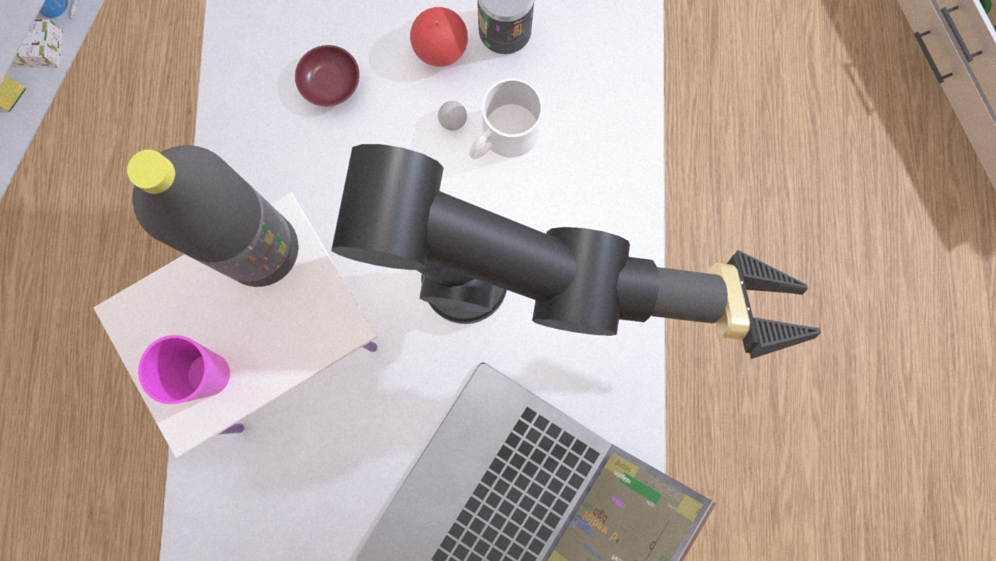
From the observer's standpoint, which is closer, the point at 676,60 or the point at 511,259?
the point at 511,259

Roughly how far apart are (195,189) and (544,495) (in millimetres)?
609

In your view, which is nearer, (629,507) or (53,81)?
(629,507)

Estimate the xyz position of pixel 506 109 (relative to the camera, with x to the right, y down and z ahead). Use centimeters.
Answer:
(1.2, -23.4, 117.5)

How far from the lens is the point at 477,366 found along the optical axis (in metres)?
1.114

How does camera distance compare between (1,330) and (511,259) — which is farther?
(1,330)

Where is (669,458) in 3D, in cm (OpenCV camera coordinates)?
(40.3, 41.8, 201.1)

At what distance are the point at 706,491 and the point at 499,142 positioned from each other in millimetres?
1214

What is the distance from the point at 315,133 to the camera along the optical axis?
3.848 ft

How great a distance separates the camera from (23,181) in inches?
83.03

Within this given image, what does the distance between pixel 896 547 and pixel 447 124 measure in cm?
153.7

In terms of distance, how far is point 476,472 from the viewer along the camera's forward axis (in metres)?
1.092

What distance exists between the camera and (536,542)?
1.078m

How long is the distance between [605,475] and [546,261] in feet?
1.252

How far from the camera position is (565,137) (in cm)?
117.3

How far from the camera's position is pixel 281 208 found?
961 millimetres

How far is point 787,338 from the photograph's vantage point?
2.877ft
